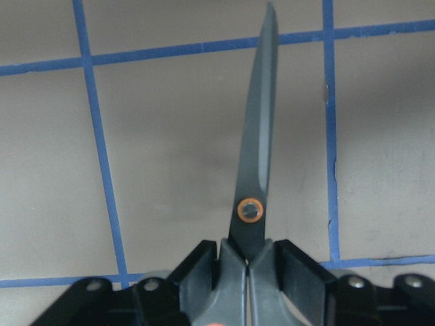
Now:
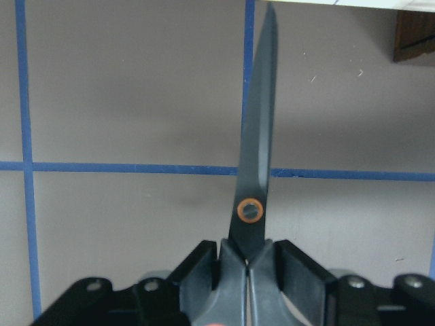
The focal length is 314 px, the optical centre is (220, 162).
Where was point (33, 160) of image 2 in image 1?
[91, 54]
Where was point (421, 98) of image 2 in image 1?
out of view
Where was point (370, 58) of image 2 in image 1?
out of view
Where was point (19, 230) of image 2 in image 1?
[86, 136]
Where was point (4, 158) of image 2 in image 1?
[61, 56]
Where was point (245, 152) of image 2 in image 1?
moved
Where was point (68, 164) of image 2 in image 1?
[129, 54]
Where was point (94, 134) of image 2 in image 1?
[153, 15]
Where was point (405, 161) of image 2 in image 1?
out of view
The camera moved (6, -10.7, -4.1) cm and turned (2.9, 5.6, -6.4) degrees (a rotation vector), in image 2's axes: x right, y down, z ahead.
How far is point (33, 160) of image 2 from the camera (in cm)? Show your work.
Same point in image 1: (91, 54)
Lens distortion: small
With the camera's turn undone = (91, 54) rotated by (-2.9, -5.6, 6.4) degrees = (69, 51)
Parallax in y = 51 - 160 = -109 px
Pixels from centre = 51 - 162 = -111 px
Depth = (focal length * move down - pixels from centre * move ahead) / parallax = (314 * (-10.7) - (-111) * (-4.1)) / (-109) = (-3359.8 - 455.1) / (-109) = -3814.9 / (-109) = 35.0 cm
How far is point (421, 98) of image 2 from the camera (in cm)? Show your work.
Same point in image 1: out of view, so can't triangulate
Estimated depth ≈ 35.7 cm
